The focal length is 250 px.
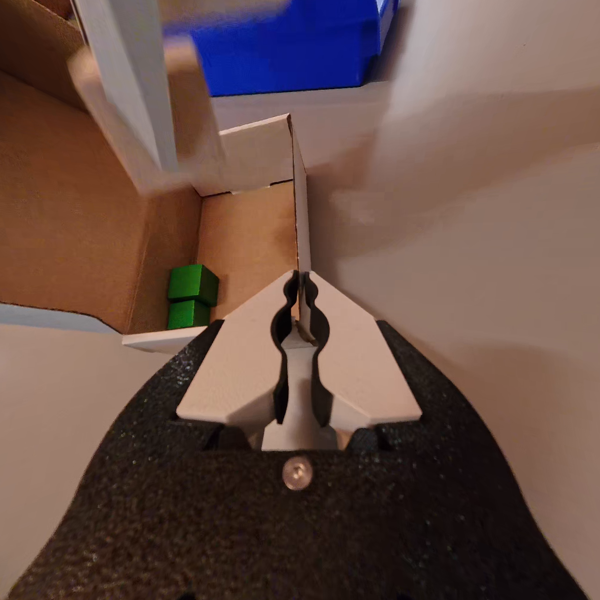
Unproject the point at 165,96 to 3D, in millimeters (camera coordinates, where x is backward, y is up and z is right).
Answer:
(-73, 60, -39)

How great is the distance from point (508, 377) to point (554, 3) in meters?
0.332

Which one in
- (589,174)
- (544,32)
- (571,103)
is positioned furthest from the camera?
(544,32)

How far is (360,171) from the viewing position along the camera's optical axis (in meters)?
0.212

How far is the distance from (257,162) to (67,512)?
0.722ft

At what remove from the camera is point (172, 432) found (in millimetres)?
60

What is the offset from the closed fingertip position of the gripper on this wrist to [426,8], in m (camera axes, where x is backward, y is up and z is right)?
(-0.110, 0.290, 0.132)

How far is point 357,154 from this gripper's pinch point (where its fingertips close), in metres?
0.139

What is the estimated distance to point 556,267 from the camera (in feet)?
0.490

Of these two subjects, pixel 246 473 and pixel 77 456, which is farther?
pixel 77 456

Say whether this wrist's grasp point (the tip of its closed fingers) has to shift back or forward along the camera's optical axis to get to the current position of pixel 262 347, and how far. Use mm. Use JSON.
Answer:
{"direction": "back", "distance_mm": 68}

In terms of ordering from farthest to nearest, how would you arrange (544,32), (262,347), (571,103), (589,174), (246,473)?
(544,32) > (571,103) > (589,174) > (262,347) > (246,473)

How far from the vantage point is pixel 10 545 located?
174mm

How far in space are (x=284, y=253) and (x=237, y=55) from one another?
22.0 cm

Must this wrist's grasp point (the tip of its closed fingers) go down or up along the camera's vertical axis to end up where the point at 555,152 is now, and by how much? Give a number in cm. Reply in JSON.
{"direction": "up", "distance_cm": 8.8}

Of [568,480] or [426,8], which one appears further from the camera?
[426,8]

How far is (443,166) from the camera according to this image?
0.193 metres

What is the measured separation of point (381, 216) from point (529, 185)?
0.097 metres

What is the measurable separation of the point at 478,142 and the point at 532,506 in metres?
0.230

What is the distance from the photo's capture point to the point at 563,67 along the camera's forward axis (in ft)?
0.641

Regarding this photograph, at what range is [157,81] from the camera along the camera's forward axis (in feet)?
0.230

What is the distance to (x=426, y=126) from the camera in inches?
8.29

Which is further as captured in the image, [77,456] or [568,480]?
[77,456]

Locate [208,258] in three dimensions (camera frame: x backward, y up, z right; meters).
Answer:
(-0.215, 0.036, -0.078)

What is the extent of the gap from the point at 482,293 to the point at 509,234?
0.150 ft

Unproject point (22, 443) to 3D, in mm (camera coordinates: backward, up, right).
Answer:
(-201, -115, -223)

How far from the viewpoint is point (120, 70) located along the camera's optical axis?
0.067 m
